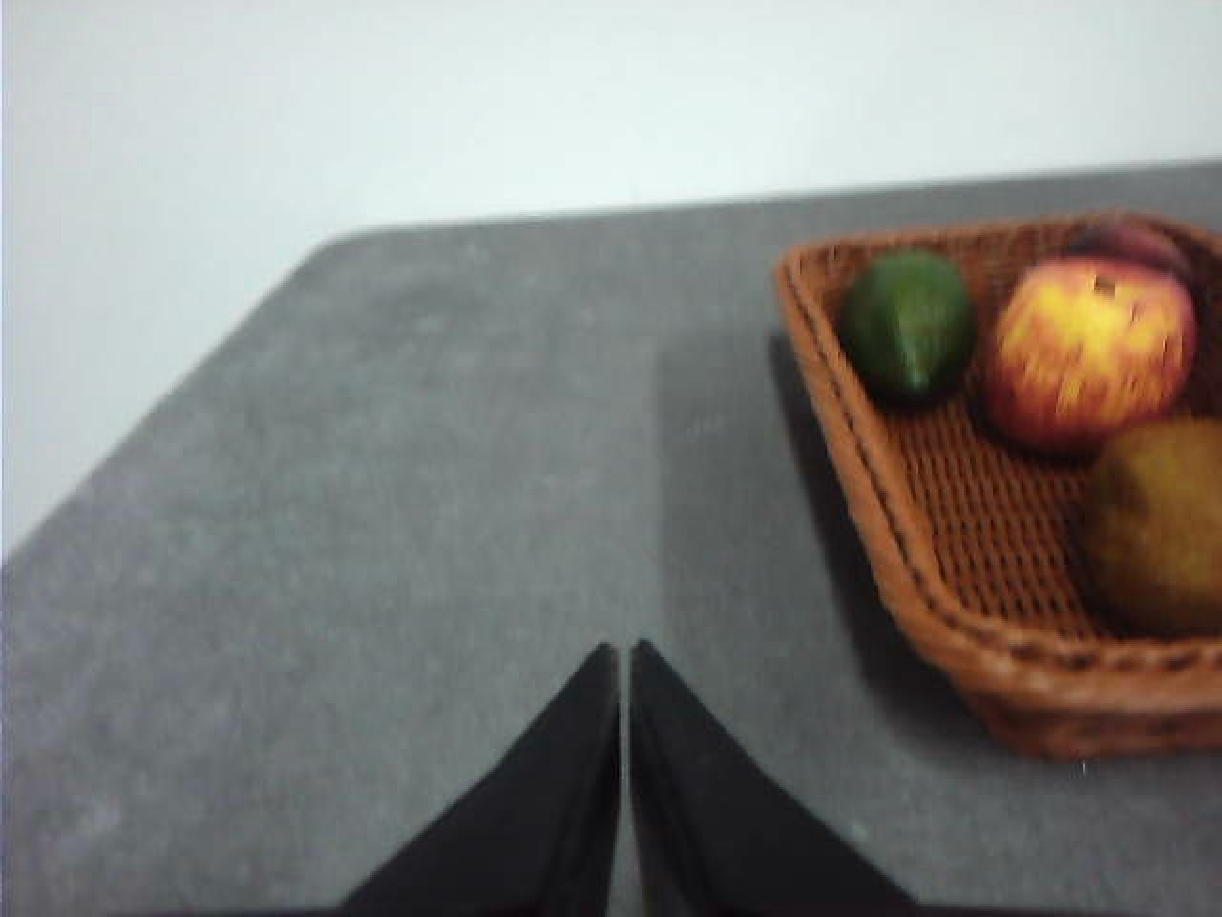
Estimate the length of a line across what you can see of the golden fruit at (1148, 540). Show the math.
True size ~ 6.1 cm
Opposite edges: (1148, 425), (1148, 631)
Apparent size = 631 - 425 = 206 px
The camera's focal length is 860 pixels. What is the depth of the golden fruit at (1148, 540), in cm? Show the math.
Depth = focal length * true size / apparent size = 860 * 6.1 / 206 = 25.5 cm
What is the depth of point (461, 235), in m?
0.689
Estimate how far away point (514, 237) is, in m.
0.670
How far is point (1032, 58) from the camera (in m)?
0.644
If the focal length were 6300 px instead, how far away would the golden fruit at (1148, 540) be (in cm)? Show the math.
Depth = focal length * true size / apparent size = 6300 * 6.1 / 206 = 186.6 cm
